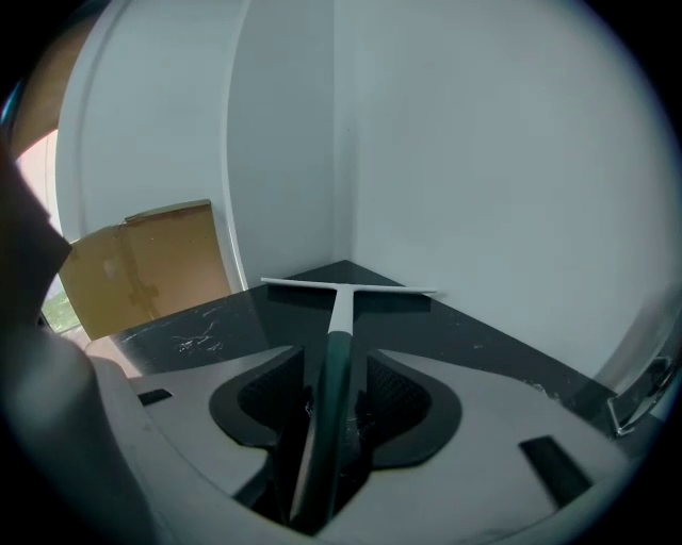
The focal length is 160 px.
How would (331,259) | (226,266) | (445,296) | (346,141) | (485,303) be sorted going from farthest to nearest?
(226,266)
(331,259)
(346,141)
(445,296)
(485,303)

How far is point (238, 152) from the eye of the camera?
0.592 ft

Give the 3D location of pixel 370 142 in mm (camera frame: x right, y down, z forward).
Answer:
(41, -186, 193)

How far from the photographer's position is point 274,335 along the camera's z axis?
137 millimetres

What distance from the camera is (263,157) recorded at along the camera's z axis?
0.205 m

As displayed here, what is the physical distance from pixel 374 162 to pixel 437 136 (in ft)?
0.302

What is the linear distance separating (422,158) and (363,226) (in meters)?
0.130

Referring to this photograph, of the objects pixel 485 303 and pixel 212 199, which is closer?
pixel 485 303

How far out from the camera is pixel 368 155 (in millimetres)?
204

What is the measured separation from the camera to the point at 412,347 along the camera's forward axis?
13.5cm

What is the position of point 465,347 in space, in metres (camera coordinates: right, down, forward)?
(0.115, 0.071, 0.121)

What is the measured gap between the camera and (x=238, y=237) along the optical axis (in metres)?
0.228

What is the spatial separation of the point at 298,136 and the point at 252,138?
0.078 metres

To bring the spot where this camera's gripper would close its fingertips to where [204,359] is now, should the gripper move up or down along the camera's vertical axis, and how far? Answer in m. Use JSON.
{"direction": "down", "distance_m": 0.024}

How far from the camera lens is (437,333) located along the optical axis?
14.0cm

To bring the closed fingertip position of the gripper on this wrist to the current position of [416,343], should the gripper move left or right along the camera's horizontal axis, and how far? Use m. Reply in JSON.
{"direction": "right", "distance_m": 0.075}

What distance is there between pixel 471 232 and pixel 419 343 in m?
0.126

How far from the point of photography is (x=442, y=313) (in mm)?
165

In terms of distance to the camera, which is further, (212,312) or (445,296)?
(445,296)

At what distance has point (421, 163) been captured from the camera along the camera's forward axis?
15.5cm

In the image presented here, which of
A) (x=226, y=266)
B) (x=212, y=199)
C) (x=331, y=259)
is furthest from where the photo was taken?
(x=226, y=266)

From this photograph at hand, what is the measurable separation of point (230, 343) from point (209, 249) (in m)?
0.504

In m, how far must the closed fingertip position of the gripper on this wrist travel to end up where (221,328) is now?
0.120

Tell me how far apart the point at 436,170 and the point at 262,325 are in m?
0.248

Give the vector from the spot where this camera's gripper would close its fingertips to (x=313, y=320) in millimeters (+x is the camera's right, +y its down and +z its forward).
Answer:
(-21, -3, 51)

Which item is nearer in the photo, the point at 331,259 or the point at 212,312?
the point at 212,312

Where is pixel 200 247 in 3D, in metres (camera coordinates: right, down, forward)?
(-0.471, -0.081, 0.435)
